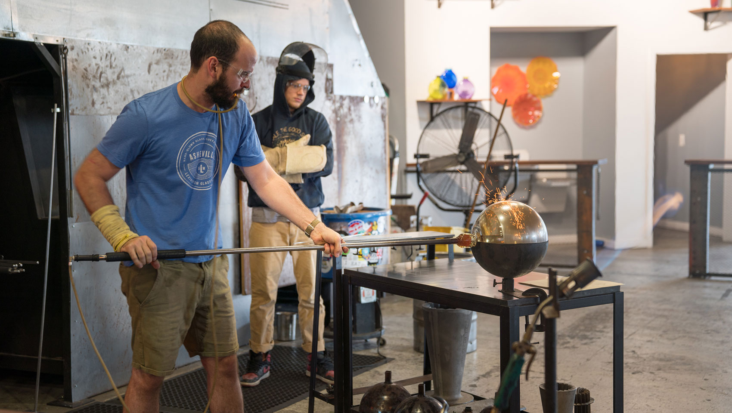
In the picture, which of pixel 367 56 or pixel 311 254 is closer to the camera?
pixel 311 254

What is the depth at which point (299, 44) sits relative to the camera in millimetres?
4016

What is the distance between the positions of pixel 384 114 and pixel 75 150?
287cm

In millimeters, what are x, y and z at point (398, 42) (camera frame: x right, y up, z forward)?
(415, 2093, 8039)

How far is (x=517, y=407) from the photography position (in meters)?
2.01

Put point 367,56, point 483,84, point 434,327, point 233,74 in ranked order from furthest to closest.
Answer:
1. point 483,84
2. point 367,56
3. point 434,327
4. point 233,74

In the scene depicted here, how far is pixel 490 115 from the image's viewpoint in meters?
6.40

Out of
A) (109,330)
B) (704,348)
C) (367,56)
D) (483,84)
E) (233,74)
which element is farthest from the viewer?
(483,84)

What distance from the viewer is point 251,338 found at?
369 centimetres

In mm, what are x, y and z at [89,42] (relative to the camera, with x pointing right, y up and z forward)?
(-1459, 868, 3324)

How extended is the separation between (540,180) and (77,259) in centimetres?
724

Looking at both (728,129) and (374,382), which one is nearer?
(374,382)

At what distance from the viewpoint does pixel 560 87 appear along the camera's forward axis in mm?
9484

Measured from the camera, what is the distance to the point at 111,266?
3518 millimetres

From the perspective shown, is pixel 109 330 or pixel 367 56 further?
pixel 367 56

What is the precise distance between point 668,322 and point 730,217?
417 cm

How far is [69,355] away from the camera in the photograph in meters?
3.30

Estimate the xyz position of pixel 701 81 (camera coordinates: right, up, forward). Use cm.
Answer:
(527, 196, 988)

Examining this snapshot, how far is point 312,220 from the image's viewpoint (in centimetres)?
246

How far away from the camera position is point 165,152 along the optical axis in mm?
2184

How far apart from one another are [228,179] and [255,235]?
0.62 metres

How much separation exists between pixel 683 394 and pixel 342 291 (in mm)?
1967

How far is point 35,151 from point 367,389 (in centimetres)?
226
